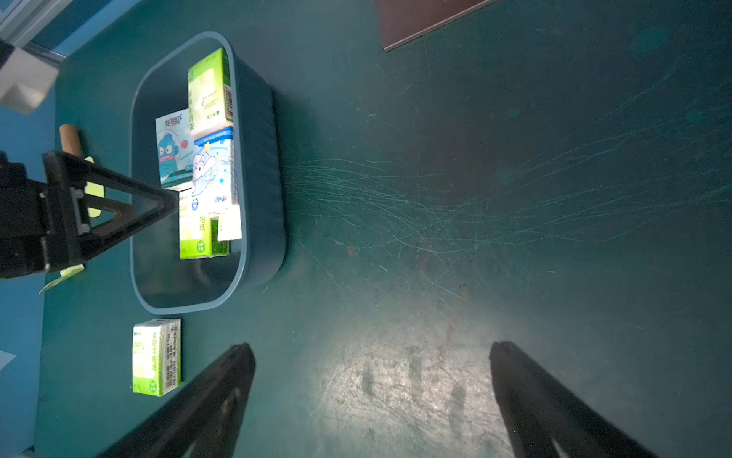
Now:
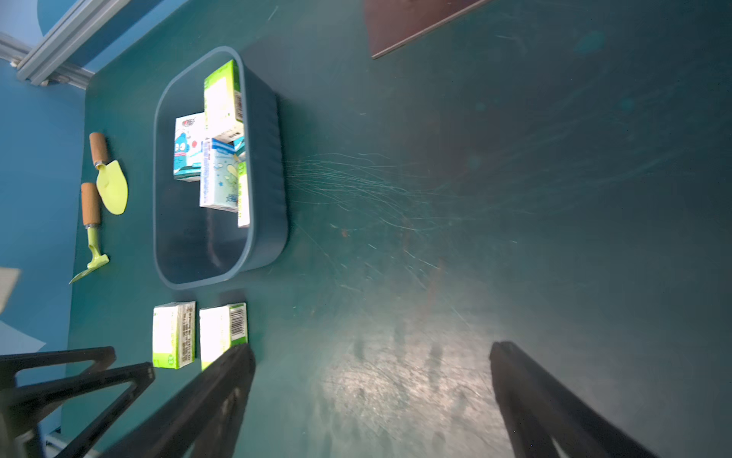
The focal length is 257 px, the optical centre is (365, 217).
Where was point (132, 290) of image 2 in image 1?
[110, 302]
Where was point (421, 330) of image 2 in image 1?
[441, 367]
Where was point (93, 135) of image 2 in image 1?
[64, 127]
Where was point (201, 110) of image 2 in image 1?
[186, 106]
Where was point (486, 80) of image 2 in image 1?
[520, 81]
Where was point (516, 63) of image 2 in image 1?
[557, 61]
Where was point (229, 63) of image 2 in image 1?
[217, 52]
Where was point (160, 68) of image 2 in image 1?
[139, 53]
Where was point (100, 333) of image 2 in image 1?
[75, 347]
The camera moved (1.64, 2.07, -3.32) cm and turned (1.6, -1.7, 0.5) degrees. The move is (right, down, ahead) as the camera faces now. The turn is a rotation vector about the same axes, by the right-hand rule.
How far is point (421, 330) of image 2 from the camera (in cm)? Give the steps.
Match in image 1: (441, 367)
Lens distortion: small, but non-square pixels can throw off triangulation
Depth by eye ≈ 23.2 cm
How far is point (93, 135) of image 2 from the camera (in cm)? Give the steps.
Match in image 1: (64, 127)
Lens distortion: small
With the camera's turn undone = (64, 127) rotated by (-1.6, 1.7, -0.5) degrees = (83, 140)
Parallax in x = 83 − 93 = -10 px
Pixels from centre = 83 − 365 = -282 px
Depth = (focal length × move right − pixels from centre × move ahead) / parallax = (257 × 1.64 − (-282) × (-3.32)) / (-10) = (421.48 − 936.24) / (-10) = -514.76 / (-10) = 51.5 cm
